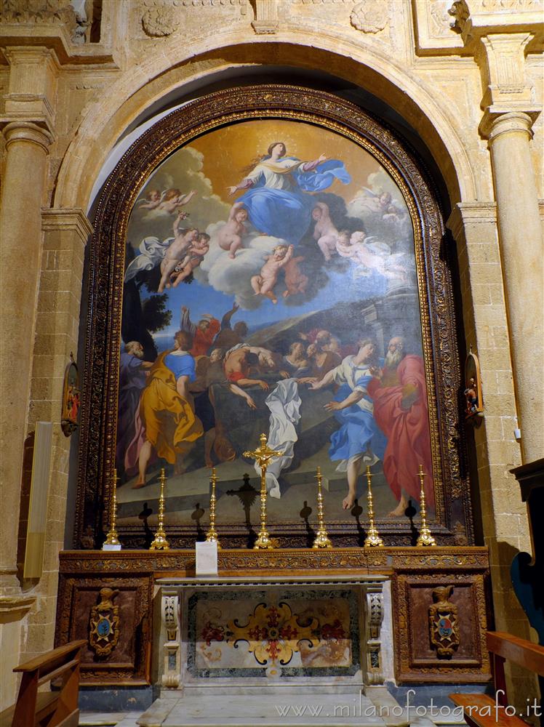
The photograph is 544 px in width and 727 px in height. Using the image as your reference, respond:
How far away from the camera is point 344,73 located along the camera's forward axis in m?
7.91

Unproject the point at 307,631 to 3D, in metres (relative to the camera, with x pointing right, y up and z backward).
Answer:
(0.31, -2.34, -6.05)

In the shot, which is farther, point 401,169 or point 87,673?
point 401,169

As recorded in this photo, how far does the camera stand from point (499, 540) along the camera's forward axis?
607cm

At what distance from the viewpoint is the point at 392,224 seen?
7613 millimetres

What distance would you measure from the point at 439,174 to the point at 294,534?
4.21 m

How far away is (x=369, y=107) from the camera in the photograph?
8070mm

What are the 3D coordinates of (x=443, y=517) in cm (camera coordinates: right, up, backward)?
(165, -148, -666)

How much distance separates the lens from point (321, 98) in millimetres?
8062

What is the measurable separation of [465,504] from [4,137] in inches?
232

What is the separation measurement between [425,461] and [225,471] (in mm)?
1991

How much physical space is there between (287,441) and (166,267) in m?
2.34

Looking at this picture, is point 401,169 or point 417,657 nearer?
point 417,657

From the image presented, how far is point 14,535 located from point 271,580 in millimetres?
2288

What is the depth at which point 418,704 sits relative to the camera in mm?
5918

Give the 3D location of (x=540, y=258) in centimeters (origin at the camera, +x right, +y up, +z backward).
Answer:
(253, 99, -654)

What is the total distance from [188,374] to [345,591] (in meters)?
2.68

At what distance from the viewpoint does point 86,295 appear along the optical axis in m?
7.39

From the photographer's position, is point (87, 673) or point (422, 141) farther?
point (422, 141)

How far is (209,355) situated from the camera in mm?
7293

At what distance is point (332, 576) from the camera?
19.1 feet
